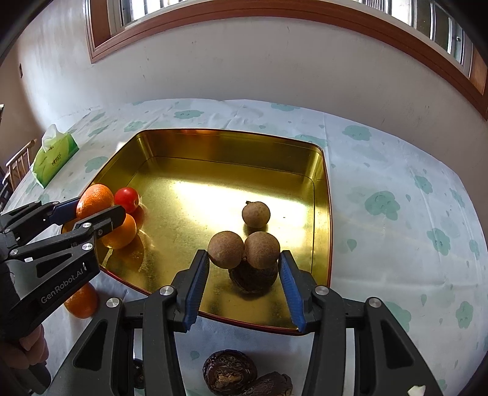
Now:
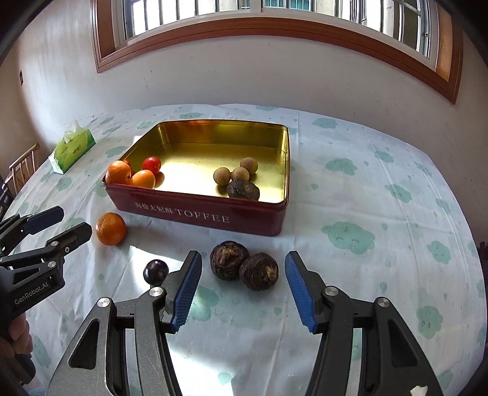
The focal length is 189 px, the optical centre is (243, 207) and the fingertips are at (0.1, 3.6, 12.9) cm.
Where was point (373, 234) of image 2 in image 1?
[410, 313]
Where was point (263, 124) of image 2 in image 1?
[285, 140]
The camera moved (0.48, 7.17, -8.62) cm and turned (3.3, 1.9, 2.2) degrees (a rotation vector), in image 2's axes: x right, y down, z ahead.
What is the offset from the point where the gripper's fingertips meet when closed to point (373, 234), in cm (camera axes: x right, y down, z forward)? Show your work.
Same point in image 1: (410, 313)
Lens distortion: too large to triangulate
Depth: about 19.4 cm
Right of the camera: about 16.4 cm
Down from the camera: about 3.5 cm
From the fingertips = (right, down, depth) - fingertips = (16.4, 3.5, 19.4) - (0.1, 3.6, 12.9) = (16.3, -0.1, 6.5) cm
Would the fingertips close on that exact spot? no
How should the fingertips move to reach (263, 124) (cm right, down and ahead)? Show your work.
Same point in image 1: (285, 140)
Lens distortion: too large to triangulate
Depth: about 28.1 cm
Right of the camera: about 3.3 cm
Down from the camera: about -13.3 cm
From the fingertips = (right, down, depth) - fingertips = (3.3, -13.3, 28.1) - (0.1, 3.6, 12.9) = (3.2, -16.9, 15.2) cm
Would the fingertips close on that exact spot? no
